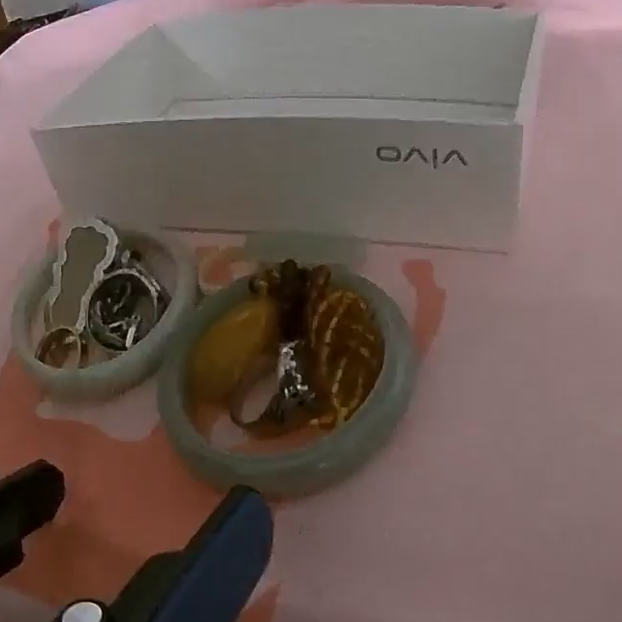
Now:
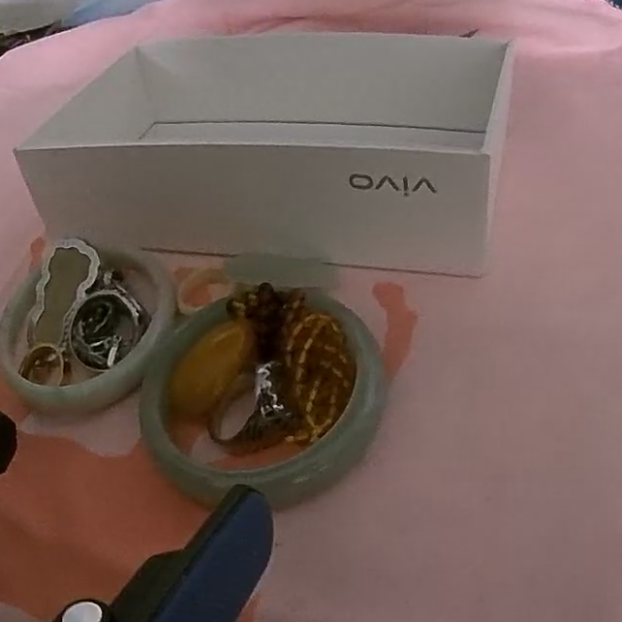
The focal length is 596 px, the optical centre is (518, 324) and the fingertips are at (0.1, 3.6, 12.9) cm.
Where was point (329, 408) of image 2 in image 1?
[356, 389]
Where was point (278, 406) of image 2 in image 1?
[302, 387]
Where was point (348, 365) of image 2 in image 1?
[375, 344]
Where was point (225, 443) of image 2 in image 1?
[246, 426]
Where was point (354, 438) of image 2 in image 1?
[381, 420]
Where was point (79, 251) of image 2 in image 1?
[97, 230]
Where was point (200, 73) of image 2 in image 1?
[221, 48]
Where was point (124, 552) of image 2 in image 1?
[140, 541]
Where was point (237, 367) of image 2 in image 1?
[260, 347]
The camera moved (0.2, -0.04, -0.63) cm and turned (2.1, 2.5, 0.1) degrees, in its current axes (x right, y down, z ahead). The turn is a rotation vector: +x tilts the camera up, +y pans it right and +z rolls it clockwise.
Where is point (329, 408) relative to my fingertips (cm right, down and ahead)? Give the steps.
In image 1: (356, 389)
Lens distortion: small
Corrected for the turn = (356, 389) rotated by (-2.1, -2.5, -0.1) degrees = (327, 413)
Disparity in y = 413 - 408 = 5 px, too small to triangulate
Depth ≈ 14.4 cm
Right of the camera ≈ -4.8 cm
Down from the camera ≈ 2.1 cm
Offset = (right, down, depth) - fingertips = (-4.8, 2.1, 14.4) - (0.1, 3.6, 12.9) = (-4.9, -1.5, 1.5) cm
Between the fingers? no
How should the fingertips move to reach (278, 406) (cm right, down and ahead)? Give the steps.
In image 1: (302, 387)
Lens distortion: too large to triangulate
Depth ≈ 13.7 cm
Right of the camera ≈ -5.9 cm
Down from the camera ≈ 2.0 cm
Offset = (right, down, depth) - fingertips = (-5.9, 2.0, 13.7) - (0.1, 3.6, 12.9) = (-6.0, -1.6, 0.8) cm
Between the fingers? no
